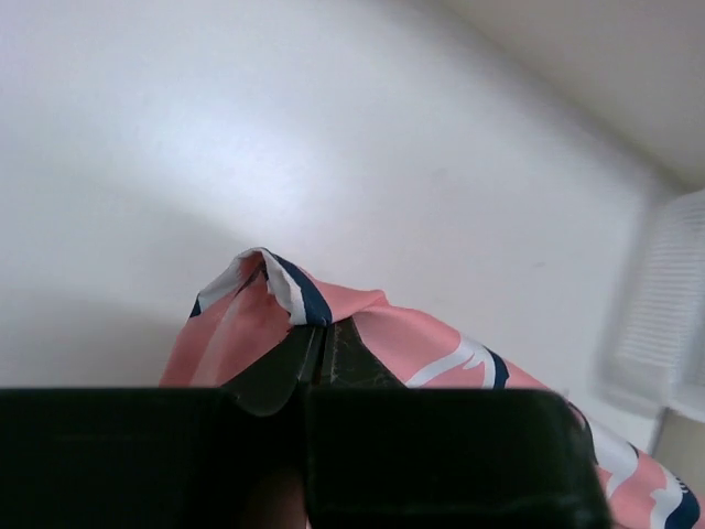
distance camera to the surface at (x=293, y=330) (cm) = 11.9
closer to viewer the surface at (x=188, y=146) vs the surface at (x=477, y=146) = surface at (x=188, y=146)
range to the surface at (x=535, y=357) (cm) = 60.6
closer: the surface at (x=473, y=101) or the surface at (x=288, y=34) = surface at (x=288, y=34)
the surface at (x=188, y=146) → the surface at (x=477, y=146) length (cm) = 33.6
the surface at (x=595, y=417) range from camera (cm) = 67.1
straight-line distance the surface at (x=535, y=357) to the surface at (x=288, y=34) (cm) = 51.6
